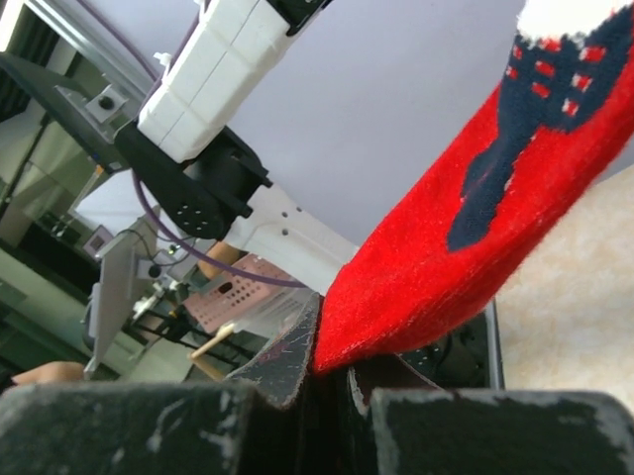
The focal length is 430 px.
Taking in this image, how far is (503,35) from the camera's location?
0.550 meters

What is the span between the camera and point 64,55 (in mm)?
3644

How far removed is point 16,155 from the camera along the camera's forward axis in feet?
14.420

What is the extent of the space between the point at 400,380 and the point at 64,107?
2.399 feet

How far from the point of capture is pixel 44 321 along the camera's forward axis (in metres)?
4.559

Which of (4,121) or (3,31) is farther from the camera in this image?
(4,121)

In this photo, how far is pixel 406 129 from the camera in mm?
668

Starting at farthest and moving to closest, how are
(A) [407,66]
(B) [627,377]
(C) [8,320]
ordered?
1. (C) [8,320]
2. (A) [407,66]
3. (B) [627,377]

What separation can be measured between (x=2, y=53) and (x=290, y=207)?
0.469 meters

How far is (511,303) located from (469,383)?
133 millimetres

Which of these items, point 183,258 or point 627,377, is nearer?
point 627,377

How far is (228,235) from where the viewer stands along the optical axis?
0.424 m

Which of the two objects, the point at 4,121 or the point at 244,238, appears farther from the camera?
the point at 4,121

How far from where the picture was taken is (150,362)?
13.656 feet

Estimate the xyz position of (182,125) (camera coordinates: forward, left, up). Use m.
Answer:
(0.355, 0.108, 0.091)

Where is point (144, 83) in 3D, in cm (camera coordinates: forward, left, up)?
(72.7, 28.5, 25.5)

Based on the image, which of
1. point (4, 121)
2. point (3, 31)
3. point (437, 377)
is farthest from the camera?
point (4, 121)

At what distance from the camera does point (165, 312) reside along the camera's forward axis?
127.08 inches

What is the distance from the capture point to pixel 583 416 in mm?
31

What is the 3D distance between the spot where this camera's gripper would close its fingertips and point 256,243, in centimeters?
28.5

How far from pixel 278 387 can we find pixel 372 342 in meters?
0.024

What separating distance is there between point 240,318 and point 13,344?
4.695m

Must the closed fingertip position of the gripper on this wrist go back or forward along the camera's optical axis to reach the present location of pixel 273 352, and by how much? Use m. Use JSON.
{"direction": "back", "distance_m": 0.058}

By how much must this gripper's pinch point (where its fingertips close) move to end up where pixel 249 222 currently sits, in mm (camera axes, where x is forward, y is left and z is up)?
(265, 70, 36)

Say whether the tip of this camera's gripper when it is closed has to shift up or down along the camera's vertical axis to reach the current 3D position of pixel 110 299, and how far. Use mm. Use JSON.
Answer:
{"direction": "down", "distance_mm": 73}

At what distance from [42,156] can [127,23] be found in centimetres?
454.0

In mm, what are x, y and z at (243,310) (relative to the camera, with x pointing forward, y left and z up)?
(838, 141, -141)
